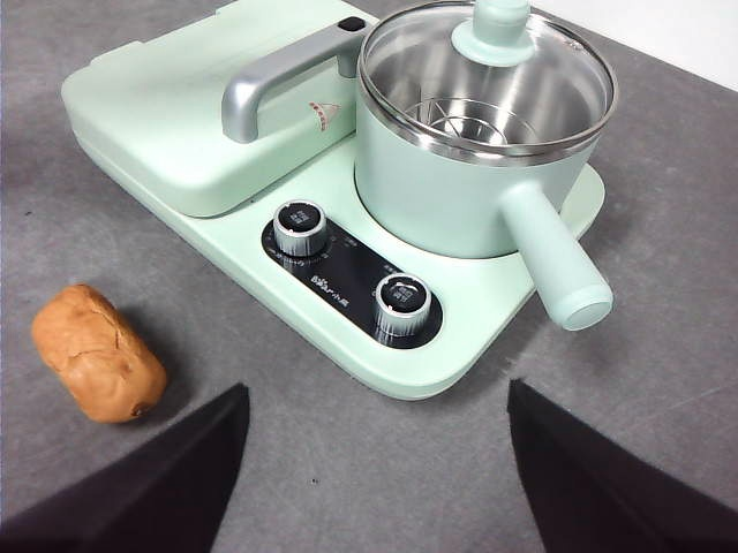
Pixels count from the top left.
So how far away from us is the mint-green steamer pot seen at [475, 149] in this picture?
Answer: I'd say 27.6 cm.
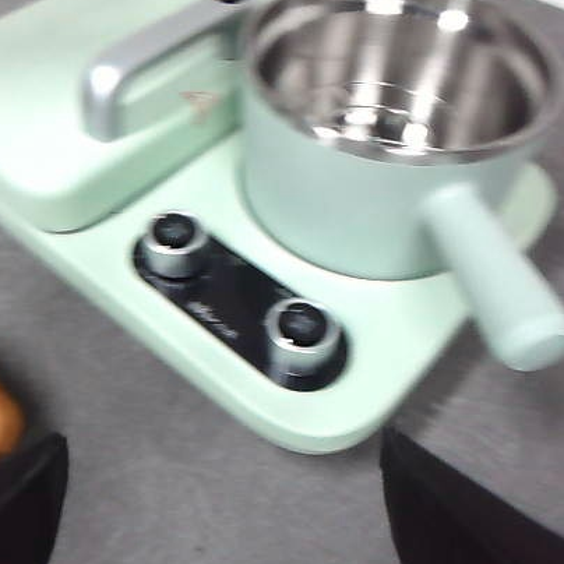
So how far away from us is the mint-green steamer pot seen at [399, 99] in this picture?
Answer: I'd say 38.1 cm.
